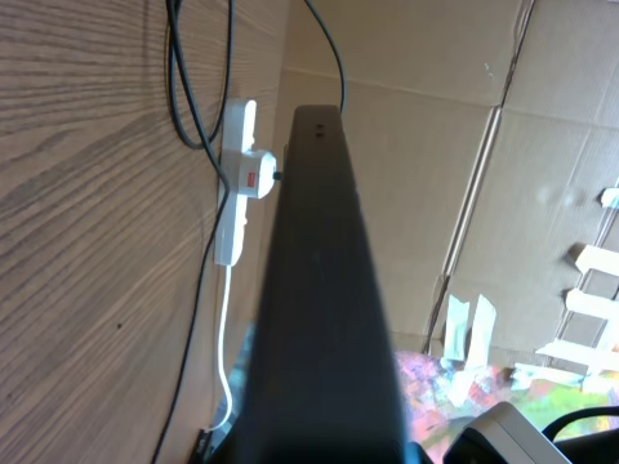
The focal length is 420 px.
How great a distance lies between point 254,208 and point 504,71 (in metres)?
0.553

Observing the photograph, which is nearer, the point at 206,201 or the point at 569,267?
the point at 206,201

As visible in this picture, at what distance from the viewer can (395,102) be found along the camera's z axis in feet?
2.762

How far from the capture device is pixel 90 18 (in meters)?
0.203

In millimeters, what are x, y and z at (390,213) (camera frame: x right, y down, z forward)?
(179, -41, 926)

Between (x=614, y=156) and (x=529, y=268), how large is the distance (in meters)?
0.292

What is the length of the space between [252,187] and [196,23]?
0.604 feet

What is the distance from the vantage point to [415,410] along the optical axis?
1.116 meters

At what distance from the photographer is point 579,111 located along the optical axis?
2.692 feet

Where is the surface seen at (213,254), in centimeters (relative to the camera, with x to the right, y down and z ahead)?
(-11.9, 2.8, 52.5)

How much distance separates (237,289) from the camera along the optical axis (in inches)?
29.04

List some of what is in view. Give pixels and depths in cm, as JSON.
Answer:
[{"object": "socket", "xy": [244, 154], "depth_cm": 47.6}]

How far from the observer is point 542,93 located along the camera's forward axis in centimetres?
81.4

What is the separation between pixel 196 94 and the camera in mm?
366

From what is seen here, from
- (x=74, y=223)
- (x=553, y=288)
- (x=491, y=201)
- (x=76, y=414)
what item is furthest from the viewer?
(x=553, y=288)

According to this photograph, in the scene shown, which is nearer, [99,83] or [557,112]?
[99,83]

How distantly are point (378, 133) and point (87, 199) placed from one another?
0.717m

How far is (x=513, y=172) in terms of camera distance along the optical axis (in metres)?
0.875
